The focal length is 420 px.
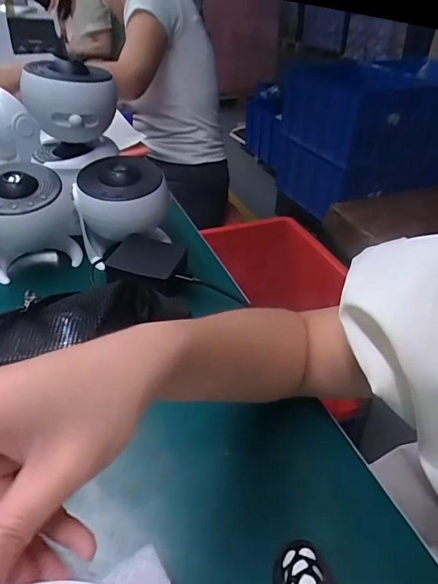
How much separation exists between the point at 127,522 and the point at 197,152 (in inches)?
38.82

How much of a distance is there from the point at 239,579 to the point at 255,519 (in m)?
0.040

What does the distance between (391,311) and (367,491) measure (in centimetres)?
15.7

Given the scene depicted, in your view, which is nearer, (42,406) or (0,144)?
(42,406)

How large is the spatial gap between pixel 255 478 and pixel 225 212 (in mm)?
1103

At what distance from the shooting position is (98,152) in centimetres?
56.7

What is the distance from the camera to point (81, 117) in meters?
0.517

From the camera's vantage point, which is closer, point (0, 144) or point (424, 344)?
point (424, 344)

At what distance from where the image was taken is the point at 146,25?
0.932 m

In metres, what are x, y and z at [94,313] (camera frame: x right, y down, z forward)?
(-0.115, 0.020, 0.387)

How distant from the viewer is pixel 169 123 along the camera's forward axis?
1086 mm

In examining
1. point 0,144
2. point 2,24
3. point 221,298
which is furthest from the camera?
point 2,24

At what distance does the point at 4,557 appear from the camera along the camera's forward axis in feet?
0.457

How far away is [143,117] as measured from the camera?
1.098 m

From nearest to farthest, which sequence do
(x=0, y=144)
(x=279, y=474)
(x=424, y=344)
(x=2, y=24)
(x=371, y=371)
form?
(x=424, y=344) < (x=371, y=371) < (x=279, y=474) < (x=0, y=144) < (x=2, y=24)

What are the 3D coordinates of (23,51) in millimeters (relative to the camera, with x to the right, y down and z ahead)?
(-638, -783, 1366)

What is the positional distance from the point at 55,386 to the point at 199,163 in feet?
3.436

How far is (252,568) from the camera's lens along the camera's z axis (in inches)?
11.21

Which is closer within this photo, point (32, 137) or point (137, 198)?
point (137, 198)

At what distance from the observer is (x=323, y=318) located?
349 millimetres

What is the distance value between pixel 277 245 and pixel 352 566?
798 mm

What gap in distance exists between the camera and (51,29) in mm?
1334

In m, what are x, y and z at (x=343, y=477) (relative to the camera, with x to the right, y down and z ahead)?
(0.097, 0.143, 0.324)
